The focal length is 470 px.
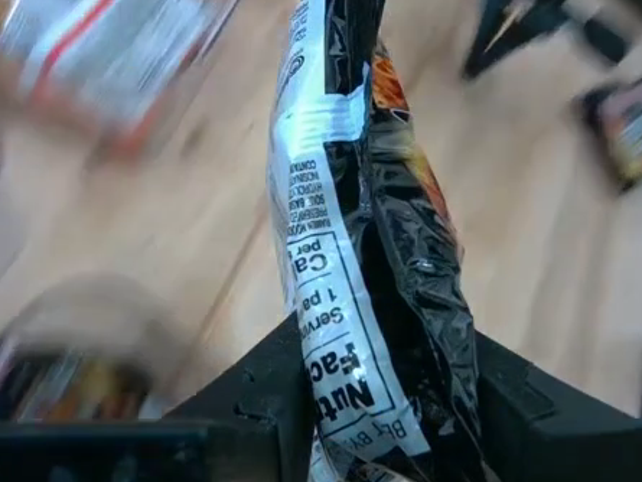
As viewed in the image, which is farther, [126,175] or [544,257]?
[544,257]

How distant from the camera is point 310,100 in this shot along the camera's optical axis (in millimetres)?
85

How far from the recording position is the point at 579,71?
50.2 cm

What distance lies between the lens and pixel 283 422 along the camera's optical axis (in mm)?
60

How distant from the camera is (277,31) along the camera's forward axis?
0.38 metres

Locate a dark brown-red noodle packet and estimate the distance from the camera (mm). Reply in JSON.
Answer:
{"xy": [358, 254], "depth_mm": 76}

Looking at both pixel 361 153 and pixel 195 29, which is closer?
pixel 361 153

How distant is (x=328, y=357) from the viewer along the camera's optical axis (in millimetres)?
74

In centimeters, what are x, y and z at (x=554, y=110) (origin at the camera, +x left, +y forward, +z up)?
(-23.8, 47.2, 13.3)

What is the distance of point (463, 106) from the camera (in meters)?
0.43

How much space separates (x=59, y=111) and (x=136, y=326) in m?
0.14

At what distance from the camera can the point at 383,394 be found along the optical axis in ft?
0.23

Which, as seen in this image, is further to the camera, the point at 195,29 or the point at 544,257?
the point at 544,257

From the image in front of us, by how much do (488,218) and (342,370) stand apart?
0.36 metres

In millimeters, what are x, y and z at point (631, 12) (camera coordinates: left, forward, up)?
(-383, 567, 283)

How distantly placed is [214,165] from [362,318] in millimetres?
277

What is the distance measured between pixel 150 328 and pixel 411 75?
30.3 cm

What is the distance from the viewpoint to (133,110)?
0.942 ft
